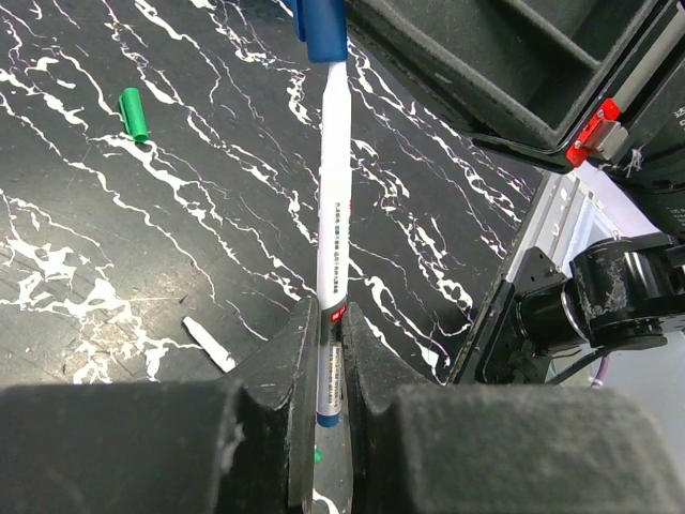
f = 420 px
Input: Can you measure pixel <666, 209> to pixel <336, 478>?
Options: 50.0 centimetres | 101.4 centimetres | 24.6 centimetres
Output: 24.6 centimetres
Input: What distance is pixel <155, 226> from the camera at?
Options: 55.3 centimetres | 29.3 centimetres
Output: 29.3 centimetres
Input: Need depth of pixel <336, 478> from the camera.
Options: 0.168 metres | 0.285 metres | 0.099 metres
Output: 0.285 metres
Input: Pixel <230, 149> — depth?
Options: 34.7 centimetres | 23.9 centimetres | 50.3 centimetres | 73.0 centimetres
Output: 34.7 centimetres
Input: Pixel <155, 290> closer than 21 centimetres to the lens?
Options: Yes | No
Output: No
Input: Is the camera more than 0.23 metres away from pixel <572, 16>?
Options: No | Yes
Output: No
